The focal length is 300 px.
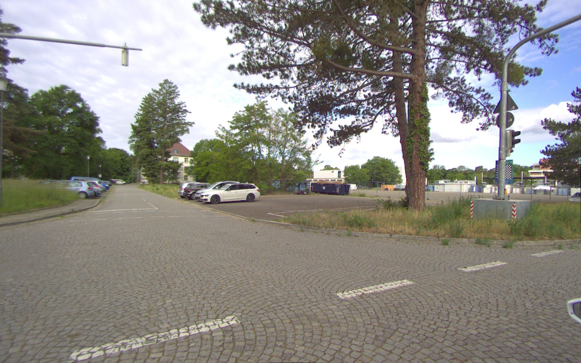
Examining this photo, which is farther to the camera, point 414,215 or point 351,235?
point 414,215

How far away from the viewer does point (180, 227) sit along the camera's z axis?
9.55 metres

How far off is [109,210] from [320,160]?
77.4 feet

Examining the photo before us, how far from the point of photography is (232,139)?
30.3m

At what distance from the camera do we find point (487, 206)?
1050cm

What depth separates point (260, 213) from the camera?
14465 millimetres

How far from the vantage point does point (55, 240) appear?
7.40 m

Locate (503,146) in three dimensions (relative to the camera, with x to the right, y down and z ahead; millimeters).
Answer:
(7561, -1276, 10716)

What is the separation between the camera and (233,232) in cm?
908

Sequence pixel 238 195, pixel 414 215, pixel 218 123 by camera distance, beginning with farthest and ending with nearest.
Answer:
pixel 218 123
pixel 238 195
pixel 414 215

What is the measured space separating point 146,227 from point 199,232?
2.07 m

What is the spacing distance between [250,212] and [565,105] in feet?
155

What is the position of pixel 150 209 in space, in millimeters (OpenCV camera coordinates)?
(-7385, 1266, 15467)

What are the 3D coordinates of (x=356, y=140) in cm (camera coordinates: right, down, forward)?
(411, -266, 1929)

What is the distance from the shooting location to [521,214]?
358 inches

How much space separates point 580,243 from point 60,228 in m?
15.5

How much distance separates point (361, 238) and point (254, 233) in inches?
123

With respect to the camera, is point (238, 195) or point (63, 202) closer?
point (63, 202)

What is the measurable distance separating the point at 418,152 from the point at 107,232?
11939mm

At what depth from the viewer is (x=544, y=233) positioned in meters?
8.98

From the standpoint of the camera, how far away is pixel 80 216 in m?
12.3

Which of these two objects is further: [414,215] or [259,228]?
[414,215]

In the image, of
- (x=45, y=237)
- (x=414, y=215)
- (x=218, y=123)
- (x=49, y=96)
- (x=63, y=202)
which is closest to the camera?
(x=45, y=237)
